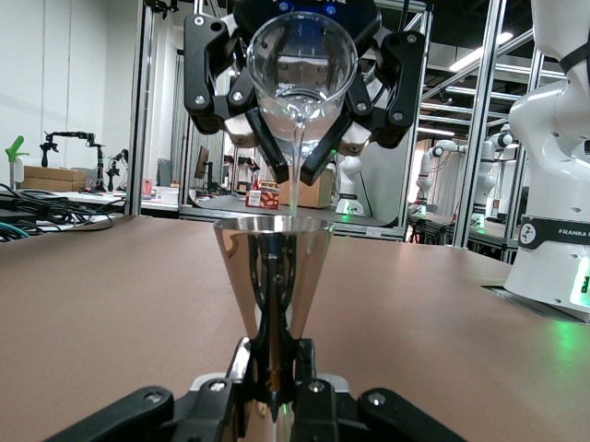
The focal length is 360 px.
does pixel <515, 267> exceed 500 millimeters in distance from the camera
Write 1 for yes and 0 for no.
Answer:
1
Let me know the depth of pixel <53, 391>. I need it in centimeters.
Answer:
24.7 centimeters
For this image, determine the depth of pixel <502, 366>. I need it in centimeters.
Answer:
36.3 centimeters
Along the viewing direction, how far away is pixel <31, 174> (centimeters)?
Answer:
209.5 centimeters
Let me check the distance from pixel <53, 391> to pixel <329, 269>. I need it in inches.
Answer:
21.4 inches
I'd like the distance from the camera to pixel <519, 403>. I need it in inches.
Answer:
11.7 inches
